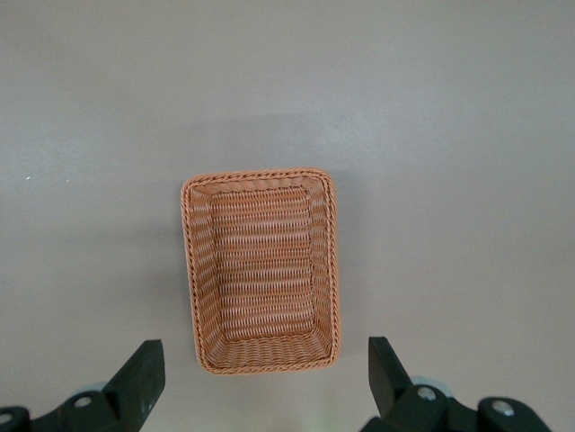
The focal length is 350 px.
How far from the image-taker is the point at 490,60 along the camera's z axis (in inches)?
22.73

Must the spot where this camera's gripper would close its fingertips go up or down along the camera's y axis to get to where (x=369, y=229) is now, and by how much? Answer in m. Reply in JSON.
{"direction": "up", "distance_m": 0.038}

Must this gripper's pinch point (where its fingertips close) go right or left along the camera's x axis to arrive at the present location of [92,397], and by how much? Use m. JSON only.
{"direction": "left", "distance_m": 0.050}

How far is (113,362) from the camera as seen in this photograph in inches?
25.41

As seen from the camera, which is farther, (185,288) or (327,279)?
(185,288)

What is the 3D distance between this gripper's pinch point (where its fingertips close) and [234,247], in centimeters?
46.1

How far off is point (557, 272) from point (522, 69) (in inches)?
14.40

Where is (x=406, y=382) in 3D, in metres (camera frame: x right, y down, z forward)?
(0.038, 0.054, 0.114)

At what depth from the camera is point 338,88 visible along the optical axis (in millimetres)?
583

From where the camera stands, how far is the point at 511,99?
1.924 feet

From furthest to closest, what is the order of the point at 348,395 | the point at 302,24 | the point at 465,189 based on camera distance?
the point at 348,395
the point at 465,189
the point at 302,24

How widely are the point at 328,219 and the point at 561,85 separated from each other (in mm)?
458

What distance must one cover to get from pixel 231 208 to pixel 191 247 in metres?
0.095

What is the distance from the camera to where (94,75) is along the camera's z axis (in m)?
0.578

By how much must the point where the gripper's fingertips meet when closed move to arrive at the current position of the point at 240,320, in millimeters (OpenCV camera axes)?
(-80, 130, 475)

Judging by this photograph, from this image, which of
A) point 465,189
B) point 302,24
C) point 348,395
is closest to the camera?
point 302,24

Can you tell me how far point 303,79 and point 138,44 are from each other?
10.98 inches

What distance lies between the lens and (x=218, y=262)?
62.0 cm

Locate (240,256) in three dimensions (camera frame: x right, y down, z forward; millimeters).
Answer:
(-88, 69, 619)

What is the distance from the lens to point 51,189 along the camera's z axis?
604mm

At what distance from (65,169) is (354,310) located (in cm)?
57.1

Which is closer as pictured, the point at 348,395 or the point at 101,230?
the point at 101,230

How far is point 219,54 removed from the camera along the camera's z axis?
57.4cm

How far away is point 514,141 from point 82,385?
0.904 meters

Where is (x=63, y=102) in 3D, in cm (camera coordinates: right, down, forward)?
(-38.4, -19.5, 58.4)

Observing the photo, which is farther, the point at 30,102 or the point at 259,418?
the point at 259,418

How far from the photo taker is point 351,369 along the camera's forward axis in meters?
0.655
